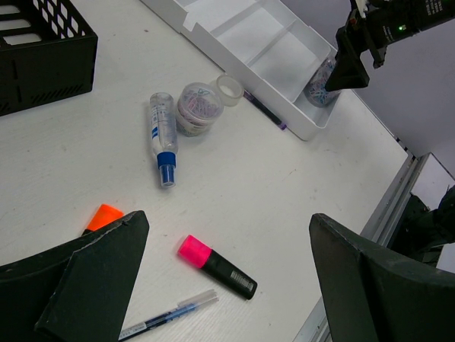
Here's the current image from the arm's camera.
**If the arm must stay on the far side of the orange highlighter at (107, 213) from the pink highlighter at (193, 250), which side of the orange highlighter at (107, 213) should it be on, left or right?**
left

**From the camera's view, which of right or left makes the statement 'the orange highlighter at (107, 213) lies to the ___ of the pink highlighter at (193, 250)' untrue?**
right

